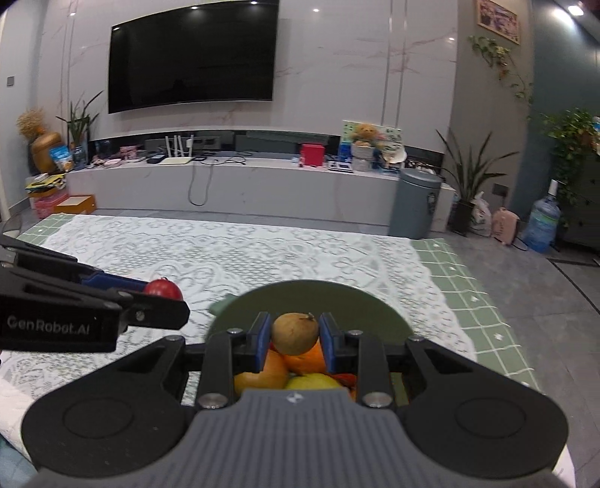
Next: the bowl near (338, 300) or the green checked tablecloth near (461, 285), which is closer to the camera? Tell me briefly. Closer: the bowl
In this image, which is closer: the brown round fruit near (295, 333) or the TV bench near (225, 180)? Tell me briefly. Closer: the brown round fruit
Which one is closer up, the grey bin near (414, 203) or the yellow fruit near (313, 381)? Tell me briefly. The yellow fruit, it seems.
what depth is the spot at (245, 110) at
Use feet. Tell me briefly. Looks like 5.4 ft.
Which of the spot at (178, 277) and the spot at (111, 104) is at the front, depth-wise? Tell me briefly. The closer one is the spot at (178, 277).
